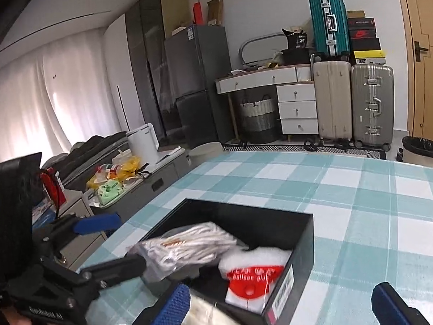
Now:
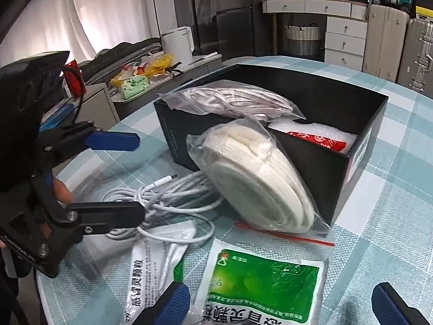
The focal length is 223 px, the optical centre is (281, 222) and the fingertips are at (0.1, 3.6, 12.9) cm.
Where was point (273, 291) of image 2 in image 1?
out of view
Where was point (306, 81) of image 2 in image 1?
[241, 212]
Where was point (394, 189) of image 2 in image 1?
[337, 291]
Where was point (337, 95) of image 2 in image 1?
[269, 221]
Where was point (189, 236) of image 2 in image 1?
out of view
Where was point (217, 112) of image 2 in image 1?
[171, 273]
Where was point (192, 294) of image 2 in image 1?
out of view
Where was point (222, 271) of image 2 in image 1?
out of view
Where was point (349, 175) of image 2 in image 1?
[277, 315]
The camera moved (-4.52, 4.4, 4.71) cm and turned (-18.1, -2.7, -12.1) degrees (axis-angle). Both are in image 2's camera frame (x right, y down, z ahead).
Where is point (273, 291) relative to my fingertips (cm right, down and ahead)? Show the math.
Match in image 1: out of view, so can't triangulate
Depth ≈ 12.6 cm
Right of the camera = (x − centre x) × depth ÷ focal length = (273 − 281) × 12.6 ÷ 223 = -0.5 cm
Down from the camera = (y − centre y) × depth ÷ focal length = (291 − 222) × 12.6 ÷ 223 = 3.9 cm
From the fingertips = (right, down, depth) − fingertips = (-0.5, 3.9, 12.6) − (0.1, 3.6, 12.9) = (-0.6, 0.3, -0.3) cm
Between the fingers? yes
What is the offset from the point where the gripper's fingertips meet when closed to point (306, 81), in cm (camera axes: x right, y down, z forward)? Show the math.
Match in image 1: (241, 212)
Lens distortion: too large to triangulate
Depth ≈ 19.1 cm
Right of the camera ≈ 2.5 cm
Down from the camera ≈ -14.2 cm
From the fingertips = (right, down, depth) − fingertips = (2.5, -14.2, 19.1) − (0.1, 3.6, 12.9) = (2.4, -17.8, 6.2) cm
Between the fingers? no
